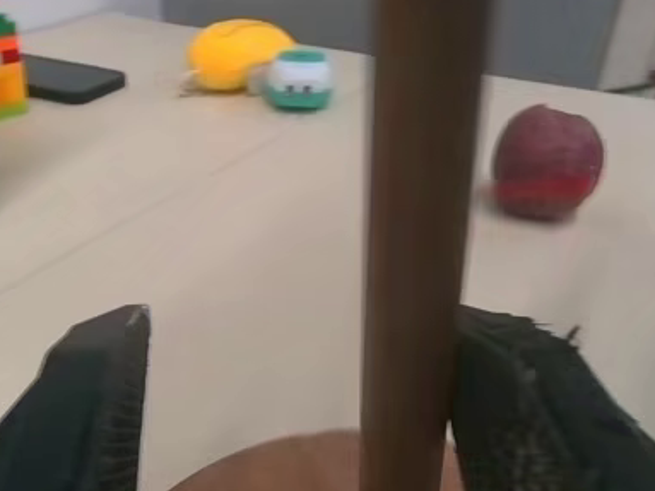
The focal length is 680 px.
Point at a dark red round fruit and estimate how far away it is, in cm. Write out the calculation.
Position in the image: (548, 158)
Endpoints: (530, 218), (562, 111)
Size in pixels = sqrt((562 - 530)**2 + (218 - 111)**2) = 112 px
Actual size ~ 5.4 cm
Depth = focal length * actual size / size in pixels = 680 * 5.4 / 112 = 32.8 cm
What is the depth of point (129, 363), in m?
0.084
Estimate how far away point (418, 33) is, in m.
0.067
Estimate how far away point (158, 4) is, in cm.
84.9
